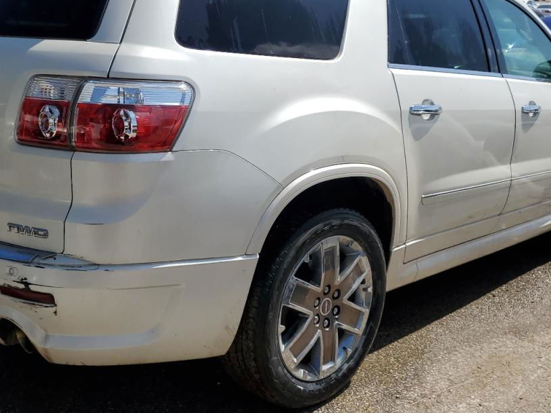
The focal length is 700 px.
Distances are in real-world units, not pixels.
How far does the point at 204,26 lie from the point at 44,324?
3.71ft

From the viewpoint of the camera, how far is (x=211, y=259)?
7.83 feet

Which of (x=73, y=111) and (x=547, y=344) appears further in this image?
(x=547, y=344)

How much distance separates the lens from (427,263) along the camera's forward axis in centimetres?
348

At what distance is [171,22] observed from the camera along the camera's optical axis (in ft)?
7.59

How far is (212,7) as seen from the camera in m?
2.44

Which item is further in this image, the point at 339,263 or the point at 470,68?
the point at 470,68

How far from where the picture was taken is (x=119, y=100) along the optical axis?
86.0 inches

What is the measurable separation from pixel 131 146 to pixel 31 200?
397 millimetres

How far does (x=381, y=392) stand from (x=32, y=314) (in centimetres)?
157

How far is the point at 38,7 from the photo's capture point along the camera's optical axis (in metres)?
2.49

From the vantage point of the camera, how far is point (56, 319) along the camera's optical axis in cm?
228

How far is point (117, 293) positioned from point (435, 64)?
193cm

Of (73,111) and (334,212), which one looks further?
(334,212)

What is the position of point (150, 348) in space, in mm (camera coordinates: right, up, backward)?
(-425, -481, -2408)

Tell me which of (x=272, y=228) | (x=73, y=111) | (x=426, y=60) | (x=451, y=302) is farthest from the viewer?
(x=451, y=302)

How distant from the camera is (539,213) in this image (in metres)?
4.33

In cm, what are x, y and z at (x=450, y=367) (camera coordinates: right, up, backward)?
(83, -76, -335)

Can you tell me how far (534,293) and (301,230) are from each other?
229cm

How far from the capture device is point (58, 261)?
2246 mm

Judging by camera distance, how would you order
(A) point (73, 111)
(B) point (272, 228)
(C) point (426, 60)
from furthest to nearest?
(C) point (426, 60) → (B) point (272, 228) → (A) point (73, 111)

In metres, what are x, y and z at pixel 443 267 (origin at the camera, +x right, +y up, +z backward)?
(0.86, -0.31, -3.61)

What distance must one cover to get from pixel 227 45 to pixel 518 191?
2224 millimetres
